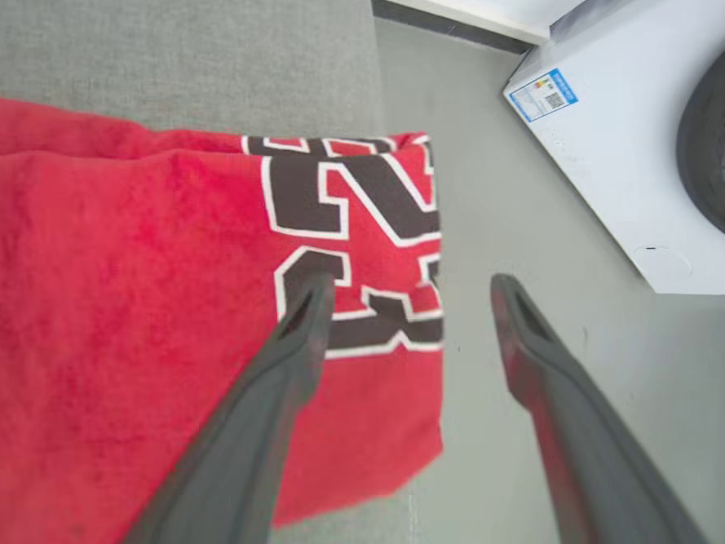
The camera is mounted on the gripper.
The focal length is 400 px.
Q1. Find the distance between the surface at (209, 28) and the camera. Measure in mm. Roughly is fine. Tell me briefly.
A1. Around 192 mm.

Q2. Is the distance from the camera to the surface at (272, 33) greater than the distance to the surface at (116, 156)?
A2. yes

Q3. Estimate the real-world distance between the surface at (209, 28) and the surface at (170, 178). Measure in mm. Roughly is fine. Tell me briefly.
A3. ~85 mm

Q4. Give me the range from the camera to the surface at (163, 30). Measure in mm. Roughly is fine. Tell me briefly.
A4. About 182 mm from the camera.

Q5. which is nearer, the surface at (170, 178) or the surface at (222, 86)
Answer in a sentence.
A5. The surface at (170, 178) is the nearer one.

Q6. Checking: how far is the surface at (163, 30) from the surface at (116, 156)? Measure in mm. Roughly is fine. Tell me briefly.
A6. approx 67 mm

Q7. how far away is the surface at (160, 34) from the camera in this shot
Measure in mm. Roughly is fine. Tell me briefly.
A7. 181 mm, roughly.

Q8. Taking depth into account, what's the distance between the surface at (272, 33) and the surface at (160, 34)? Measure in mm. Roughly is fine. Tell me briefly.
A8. Somewhere around 54 mm.

